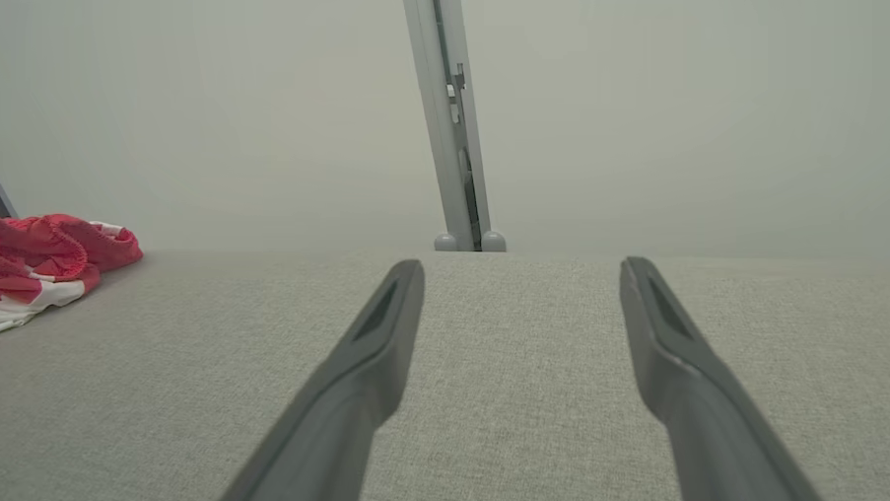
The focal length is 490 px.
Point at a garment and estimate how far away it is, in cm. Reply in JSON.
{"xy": [23, 263], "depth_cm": 40.4}
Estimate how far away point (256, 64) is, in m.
0.689
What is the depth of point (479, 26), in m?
0.628
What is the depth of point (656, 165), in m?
0.654
